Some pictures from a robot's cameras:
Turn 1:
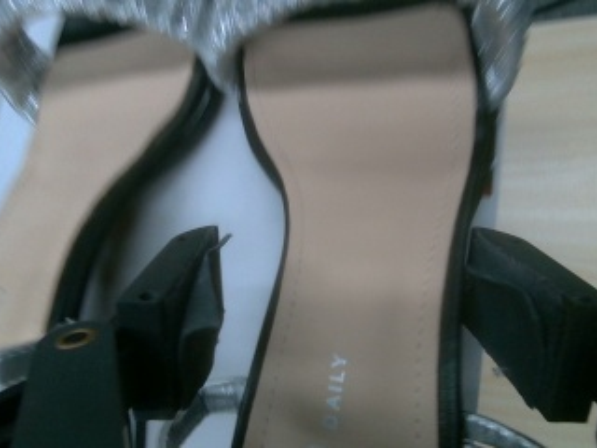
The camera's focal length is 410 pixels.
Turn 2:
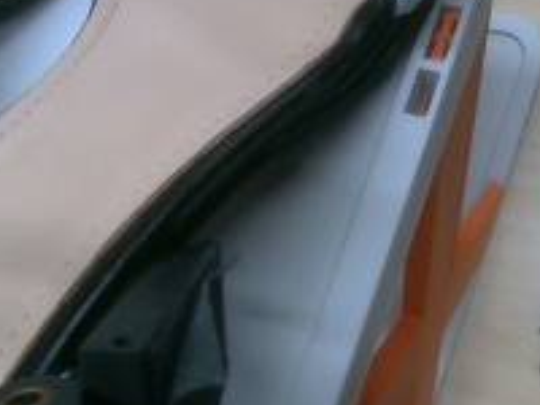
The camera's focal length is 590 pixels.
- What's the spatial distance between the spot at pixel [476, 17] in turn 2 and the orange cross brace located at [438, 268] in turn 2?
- 7.7 cm.
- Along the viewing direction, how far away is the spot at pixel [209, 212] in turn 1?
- 17.5 cm.
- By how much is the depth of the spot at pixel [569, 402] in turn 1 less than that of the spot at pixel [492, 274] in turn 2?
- 19.1 cm.
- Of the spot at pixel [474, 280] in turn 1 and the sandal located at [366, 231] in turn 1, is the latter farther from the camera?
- Yes.
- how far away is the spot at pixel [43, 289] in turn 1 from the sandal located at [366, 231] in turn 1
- 12.0 cm.
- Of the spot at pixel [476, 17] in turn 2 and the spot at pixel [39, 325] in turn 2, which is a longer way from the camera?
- The spot at pixel [476, 17] in turn 2.
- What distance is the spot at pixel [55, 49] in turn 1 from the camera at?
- 18.4 cm.
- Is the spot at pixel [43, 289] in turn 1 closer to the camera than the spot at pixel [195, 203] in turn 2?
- No.
